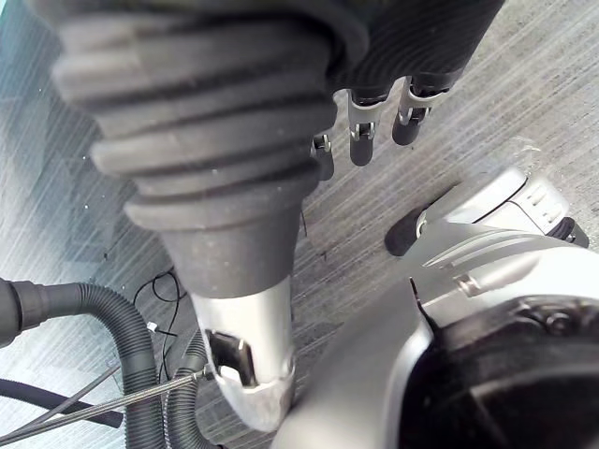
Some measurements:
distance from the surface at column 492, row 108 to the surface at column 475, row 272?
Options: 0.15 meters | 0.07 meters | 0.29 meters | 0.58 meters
0.58 meters

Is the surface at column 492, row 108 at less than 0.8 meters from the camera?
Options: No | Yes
Yes

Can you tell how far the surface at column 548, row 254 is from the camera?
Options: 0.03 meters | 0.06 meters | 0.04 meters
0.06 meters

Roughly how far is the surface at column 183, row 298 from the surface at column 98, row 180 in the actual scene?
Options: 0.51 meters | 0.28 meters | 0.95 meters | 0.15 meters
0.51 meters

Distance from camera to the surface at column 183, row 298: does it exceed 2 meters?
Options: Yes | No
No

